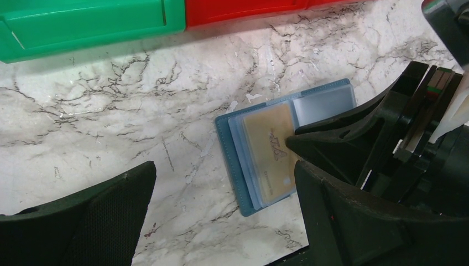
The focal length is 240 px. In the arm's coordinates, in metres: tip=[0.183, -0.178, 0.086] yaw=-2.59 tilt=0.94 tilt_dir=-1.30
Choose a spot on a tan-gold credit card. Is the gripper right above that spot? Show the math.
Tan-gold credit card: pixel (269, 127)
Going straight down, the gripper lands at: (196, 157)
Gap right in the image ≈ 0.073 m
Gap up in the image ≈ 0.029 m
Image right, in the arm's axes = (cos(yaw), sin(yaw)) = (cos(-2.59), sin(-2.59)) = (-0.852, -0.524)
Image up, in the arm's axes = (-sin(yaw), cos(yaw)) = (0.524, -0.852)
Move = gap right × image right + gap up × image up = 0.073 × (-0.852, -0.524) + 0.029 × (0.524, -0.852) = (-0.047, -0.063) m
Goal = tip + move = (0.183, -0.178) + (-0.047, -0.063) = (0.136, -0.241) m
Length of the move = √((-0.047)² + (-0.063)²) = 0.079 m
Lined up (within 0.02 m)? 0.079 ≥ 0.02, so no
